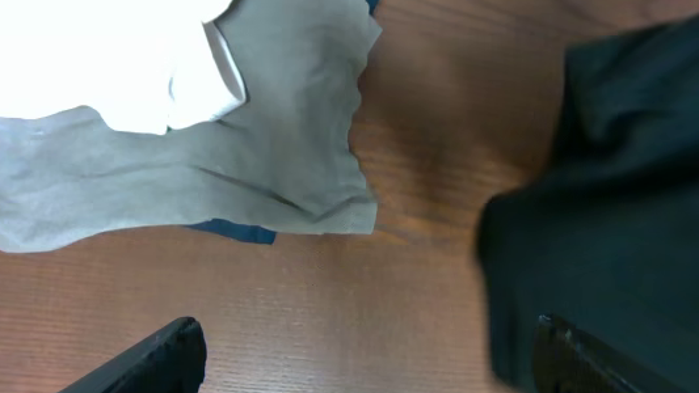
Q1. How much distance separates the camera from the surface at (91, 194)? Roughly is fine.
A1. 22 centimeters

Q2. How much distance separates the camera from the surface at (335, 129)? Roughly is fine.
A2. 28 centimeters

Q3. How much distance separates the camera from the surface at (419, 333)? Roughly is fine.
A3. 31 centimeters

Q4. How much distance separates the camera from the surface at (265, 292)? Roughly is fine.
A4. 31 centimeters

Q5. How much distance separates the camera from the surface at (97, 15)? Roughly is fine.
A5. 23 centimeters

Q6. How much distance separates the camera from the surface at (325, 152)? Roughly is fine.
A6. 27 centimeters

